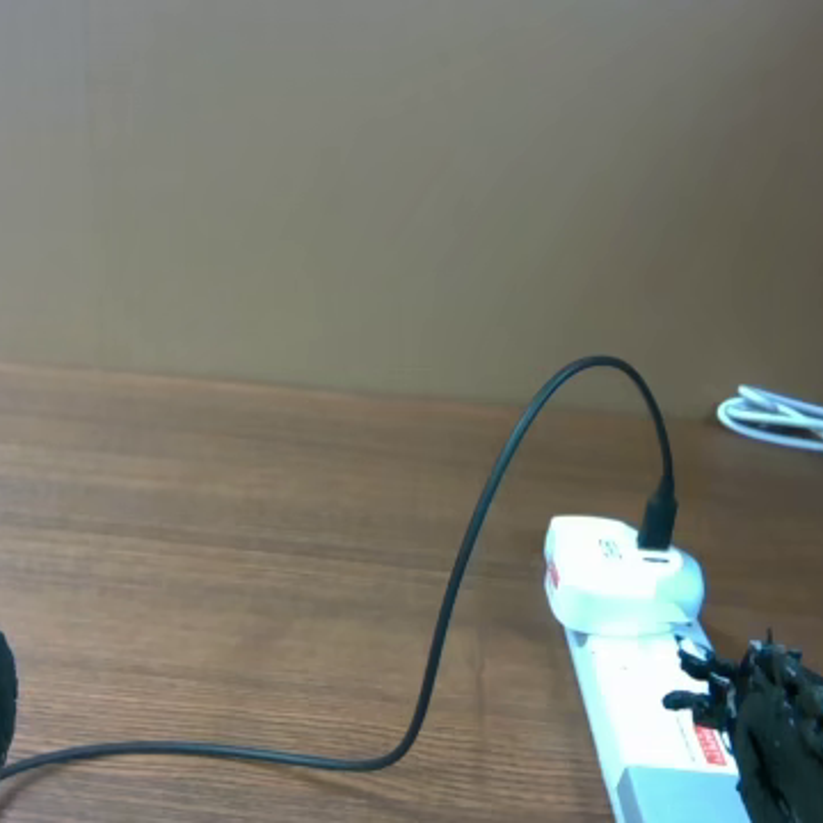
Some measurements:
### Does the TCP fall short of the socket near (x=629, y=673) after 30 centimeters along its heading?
no

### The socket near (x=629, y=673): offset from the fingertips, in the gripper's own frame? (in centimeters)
In gripper coordinates, the offset from the fingertips to the socket near (x=629, y=673) is 11.1 centimeters to the right, 16.9 centimeters down and 17.7 centimeters forward.

